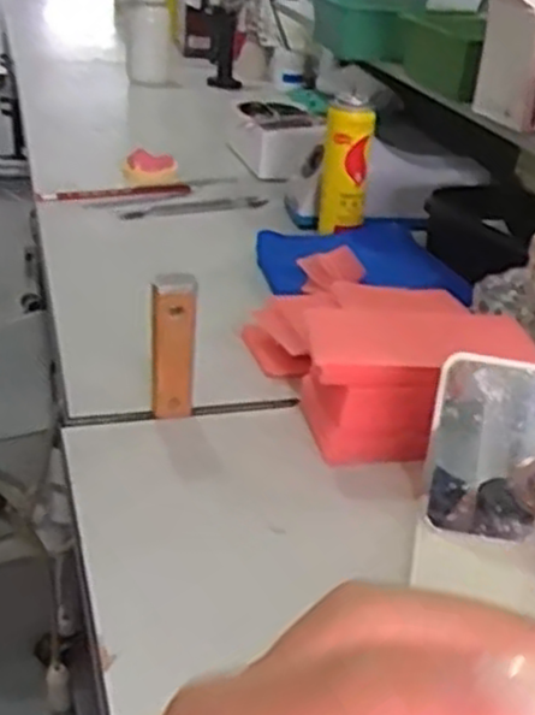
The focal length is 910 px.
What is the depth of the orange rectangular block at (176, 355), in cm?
57.3
